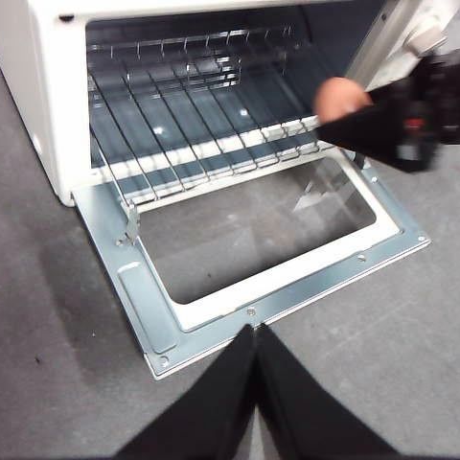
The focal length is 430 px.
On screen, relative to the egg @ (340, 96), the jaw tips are lower.
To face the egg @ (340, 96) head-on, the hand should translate 6.5cm to the right and 5.0cm up.
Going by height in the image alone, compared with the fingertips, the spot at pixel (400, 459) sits lower.
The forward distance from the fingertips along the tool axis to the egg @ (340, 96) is 25.1cm.
